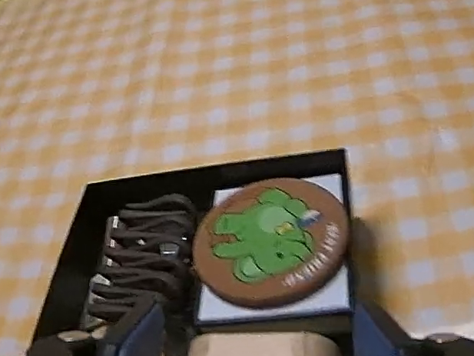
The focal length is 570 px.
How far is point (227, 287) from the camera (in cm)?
33.2
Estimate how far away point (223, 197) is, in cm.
40.1
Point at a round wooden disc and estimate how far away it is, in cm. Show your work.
Location: (270, 242)
Edge pixels: (207, 286), (339, 200)
Apparent span = √((339 - 207)² + (286 - 200)²) = 158 px
Actual span ≈ 9.8 cm
Distance = focal length · actual span / apparent span = 570 · 9.8 / 158 = 35.4 cm
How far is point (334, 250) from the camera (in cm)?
33.3
